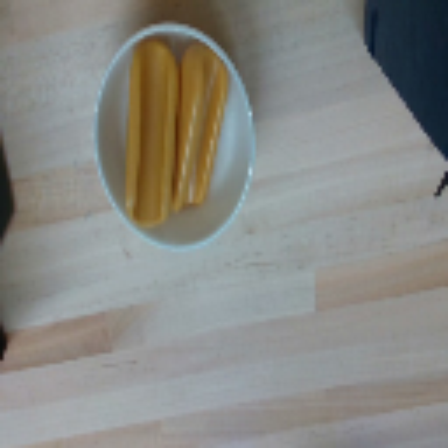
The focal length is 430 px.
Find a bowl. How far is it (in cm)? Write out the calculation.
Pixel: (190, 229)
Edge pixels: (96, 136), (253, 136)
Apparent size = 253 - 96 = 157 px
Actual size ≈ 11.8 cm
Depth = focal length × actual size / apparent size = 430 × 11.8 / 157 = 32.3 cm
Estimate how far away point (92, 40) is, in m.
0.32
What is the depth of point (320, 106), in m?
0.34
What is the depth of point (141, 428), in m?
0.46
